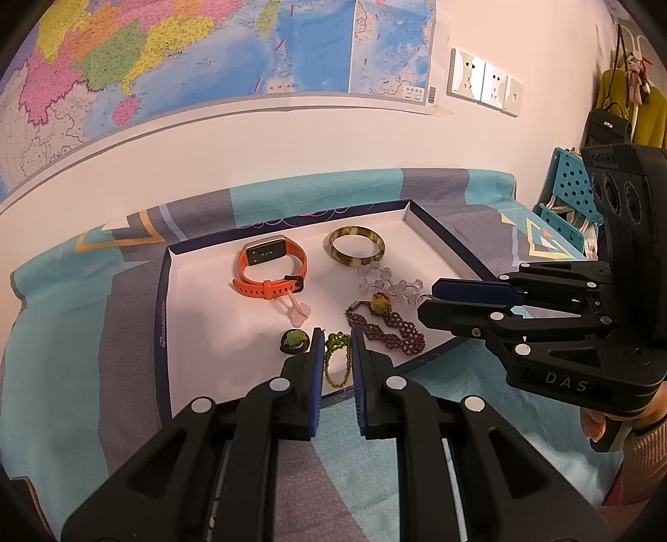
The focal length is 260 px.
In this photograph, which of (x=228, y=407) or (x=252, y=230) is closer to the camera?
(x=228, y=407)

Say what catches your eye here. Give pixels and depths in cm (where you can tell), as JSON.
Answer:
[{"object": "green bead bracelet", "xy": [335, 359]}, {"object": "map", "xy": [166, 63]}, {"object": "blue pegboard rack", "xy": [571, 196]}, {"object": "pink charm", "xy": [298, 317], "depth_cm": 20.6}, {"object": "white tray", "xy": [200, 334], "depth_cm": 18.6}, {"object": "orange watch", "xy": [271, 271], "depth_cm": 24.5}]

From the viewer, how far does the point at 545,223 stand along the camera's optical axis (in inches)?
15.28

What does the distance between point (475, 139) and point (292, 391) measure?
1.715 feet

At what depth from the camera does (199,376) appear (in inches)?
6.29

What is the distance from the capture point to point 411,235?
1.012 ft

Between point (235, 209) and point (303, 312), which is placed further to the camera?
point (235, 209)

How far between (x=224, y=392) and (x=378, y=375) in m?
0.13

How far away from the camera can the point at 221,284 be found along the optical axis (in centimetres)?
22.7

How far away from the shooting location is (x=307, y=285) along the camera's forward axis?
0.23 m

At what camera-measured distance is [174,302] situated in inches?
7.97

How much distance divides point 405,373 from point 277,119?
0.983ft

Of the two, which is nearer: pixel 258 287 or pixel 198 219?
pixel 258 287

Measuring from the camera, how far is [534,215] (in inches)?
16.05

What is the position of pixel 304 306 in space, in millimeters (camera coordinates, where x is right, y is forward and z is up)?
(-26, 216, -32)

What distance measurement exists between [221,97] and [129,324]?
25.6 cm

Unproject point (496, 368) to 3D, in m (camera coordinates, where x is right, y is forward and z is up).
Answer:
(0.140, 0.178, -0.087)

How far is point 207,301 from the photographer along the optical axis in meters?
0.21
